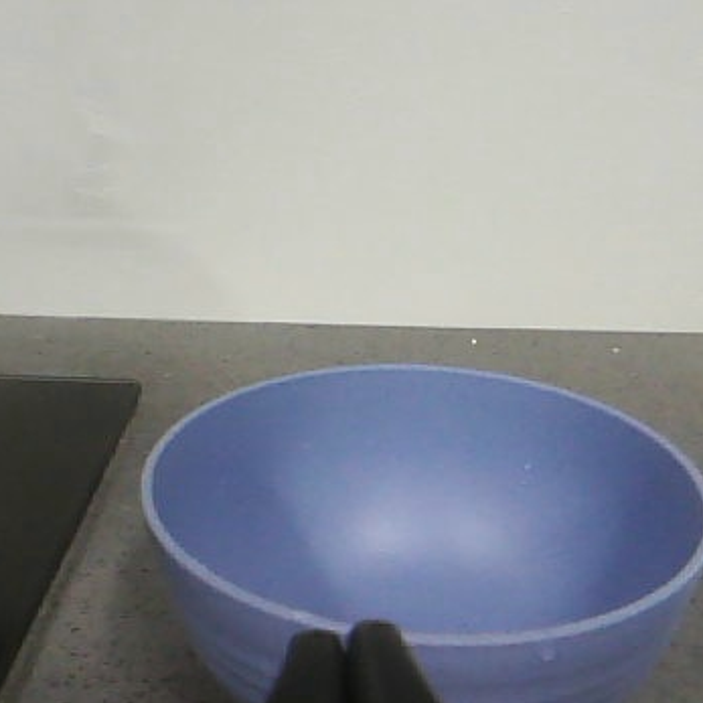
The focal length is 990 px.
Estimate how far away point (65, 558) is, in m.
0.356
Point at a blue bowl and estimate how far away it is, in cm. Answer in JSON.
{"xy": [493, 513], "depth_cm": 33.3}
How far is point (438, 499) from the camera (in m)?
0.336
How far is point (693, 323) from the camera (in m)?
0.587
